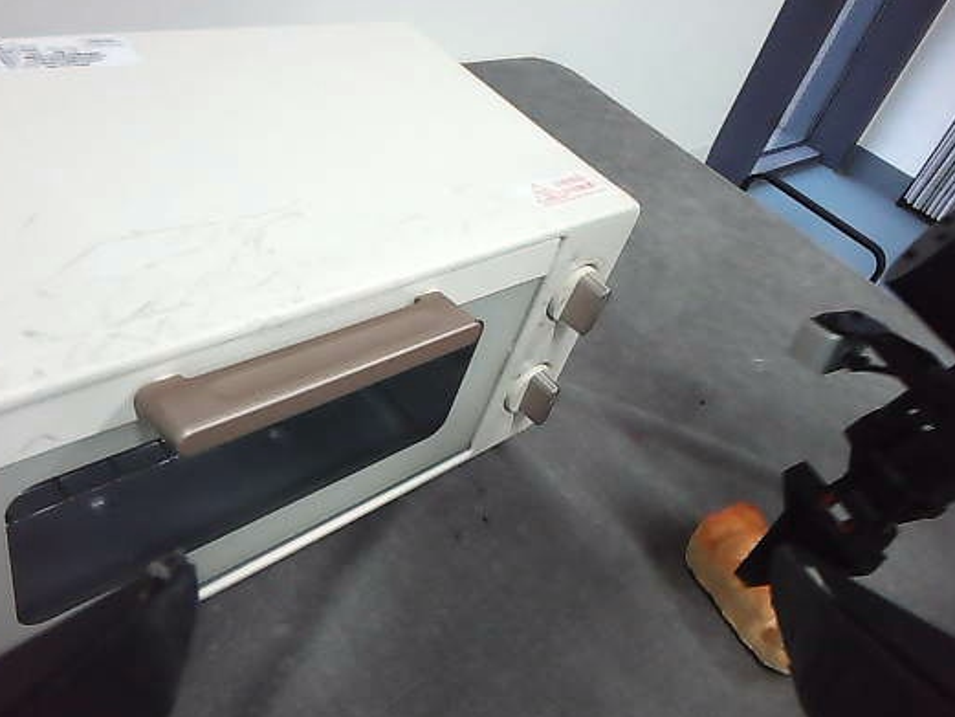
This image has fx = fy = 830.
**distance camera the bread
[A] 51.1 cm [B] 27.1 cm [C] 7.6 cm [D] 14.4 cm**
[A] 51.1 cm

**Vertically, in the tool's frame, how far is it from the tool tip's line to the oven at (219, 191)?
[A] down by 2.3 cm [B] up by 2.3 cm**
[B] up by 2.3 cm

**How far is the oven beyond where the jaws currently end, along the gripper axis?
[A] 11.6 cm [B] 23.4 cm**
[B] 23.4 cm

**What is the Euclidean distance from the gripper fingertips to the handle?
[A] 29.5 cm [B] 18.3 cm**
[B] 18.3 cm

**Left of the end effector or right of it, where's the bread?
[A] right [B] left**
[A] right

**how much left or right till im lined up with the oven
[A] right by 10.8 cm [B] left by 10.8 cm**
[B] left by 10.8 cm

